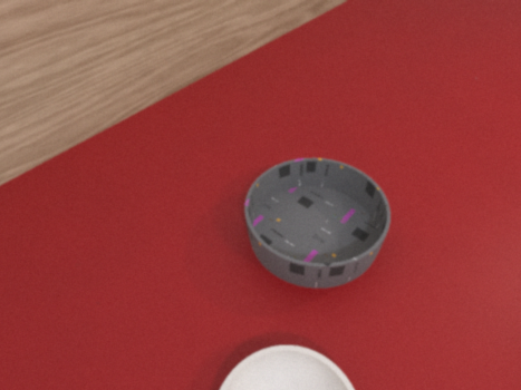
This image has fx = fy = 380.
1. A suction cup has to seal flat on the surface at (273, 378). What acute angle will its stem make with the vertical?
30°
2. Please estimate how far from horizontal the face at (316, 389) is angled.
30°
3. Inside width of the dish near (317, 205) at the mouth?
0.124 m
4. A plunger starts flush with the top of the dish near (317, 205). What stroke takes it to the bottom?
0.035 m
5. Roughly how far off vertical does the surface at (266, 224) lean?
90°
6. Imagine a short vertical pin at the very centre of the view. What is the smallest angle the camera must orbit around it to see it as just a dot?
44°
